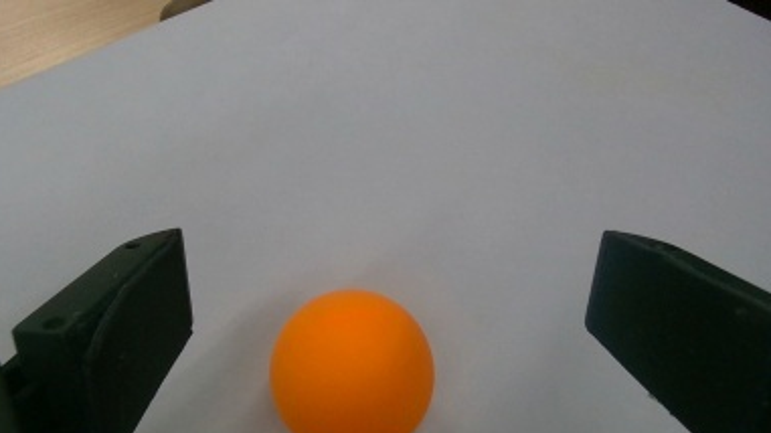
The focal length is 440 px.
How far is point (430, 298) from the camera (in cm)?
14.4
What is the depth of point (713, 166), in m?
0.190
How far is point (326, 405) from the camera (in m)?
0.097
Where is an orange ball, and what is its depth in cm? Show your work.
Pixel: (351, 373)
Edge pixels: (270, 375), (434, 375)
Size in the image = 434 − 270 = 164 px
Actual size ≈ 3.9 cm
Distance = focal length × actual size / size in the image = 440 × 3.9 / 164 = 10.5 cm
